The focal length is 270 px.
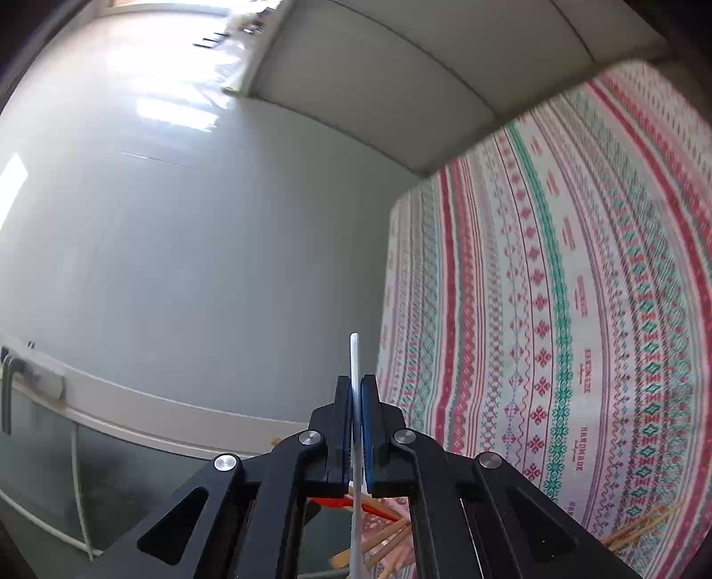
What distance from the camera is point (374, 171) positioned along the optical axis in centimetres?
79.2

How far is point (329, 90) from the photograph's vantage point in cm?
64.0

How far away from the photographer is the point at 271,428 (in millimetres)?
388

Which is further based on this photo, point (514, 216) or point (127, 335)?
point (127, 335)

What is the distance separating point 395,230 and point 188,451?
20.75 inches

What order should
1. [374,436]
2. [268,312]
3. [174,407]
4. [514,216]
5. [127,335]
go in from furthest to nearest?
[268,312], [127,335], [174,407], [514,216], [374,436]

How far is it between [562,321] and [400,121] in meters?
0.83

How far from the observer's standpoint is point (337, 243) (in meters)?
0.67

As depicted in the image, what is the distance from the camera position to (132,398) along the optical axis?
0.915 feet

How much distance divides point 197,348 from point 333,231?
1.403ft

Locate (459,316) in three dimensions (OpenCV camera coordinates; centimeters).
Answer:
(13.1, 0.6, 33.7)

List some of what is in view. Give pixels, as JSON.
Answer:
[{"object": "thin white utensil handle", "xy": [354, 356]}]

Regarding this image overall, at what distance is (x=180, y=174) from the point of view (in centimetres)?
47.3

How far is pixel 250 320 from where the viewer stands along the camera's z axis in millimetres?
528

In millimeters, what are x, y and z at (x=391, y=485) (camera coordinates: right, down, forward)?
(10, 49, 67)

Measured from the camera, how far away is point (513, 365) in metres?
0.25

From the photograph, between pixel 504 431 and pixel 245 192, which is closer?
pixel 504 431

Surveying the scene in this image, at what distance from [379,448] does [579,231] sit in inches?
11.42
